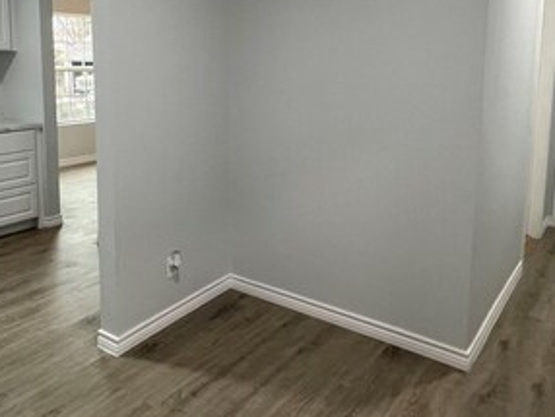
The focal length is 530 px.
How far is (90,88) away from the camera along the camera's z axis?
6887mm

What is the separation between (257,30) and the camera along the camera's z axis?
2962mm

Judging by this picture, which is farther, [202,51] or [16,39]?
[16,39]

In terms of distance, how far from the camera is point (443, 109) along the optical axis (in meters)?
2.56

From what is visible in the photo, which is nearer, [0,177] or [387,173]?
[387,173]

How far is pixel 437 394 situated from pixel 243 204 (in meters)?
1.42

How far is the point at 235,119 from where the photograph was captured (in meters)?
3.19

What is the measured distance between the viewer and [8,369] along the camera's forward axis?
2536 millimetres

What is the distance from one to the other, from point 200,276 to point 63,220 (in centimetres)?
212

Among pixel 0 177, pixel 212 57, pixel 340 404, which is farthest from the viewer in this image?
pixel 0 177

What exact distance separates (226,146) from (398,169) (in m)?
1.04

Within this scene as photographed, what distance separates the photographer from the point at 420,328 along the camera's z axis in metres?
2.90

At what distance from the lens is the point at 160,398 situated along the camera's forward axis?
2.43 meters

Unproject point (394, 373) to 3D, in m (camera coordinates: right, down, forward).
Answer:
(0.52, 0.74, 2.76)

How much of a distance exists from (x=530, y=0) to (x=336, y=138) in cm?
144

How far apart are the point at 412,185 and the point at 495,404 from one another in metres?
0.99

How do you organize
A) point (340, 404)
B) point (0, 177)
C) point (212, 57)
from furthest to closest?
point (0, 177) > point (212, 57) > point (340, 404)

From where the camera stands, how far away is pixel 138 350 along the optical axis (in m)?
2.78

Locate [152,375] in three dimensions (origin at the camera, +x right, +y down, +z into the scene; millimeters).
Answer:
(-603, 761, 2588)

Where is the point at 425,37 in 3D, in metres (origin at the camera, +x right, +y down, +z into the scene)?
(0.68, -0.81, 2.51)

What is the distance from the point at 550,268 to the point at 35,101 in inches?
165

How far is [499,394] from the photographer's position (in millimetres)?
2666

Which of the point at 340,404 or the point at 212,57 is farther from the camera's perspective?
the point at 212,57
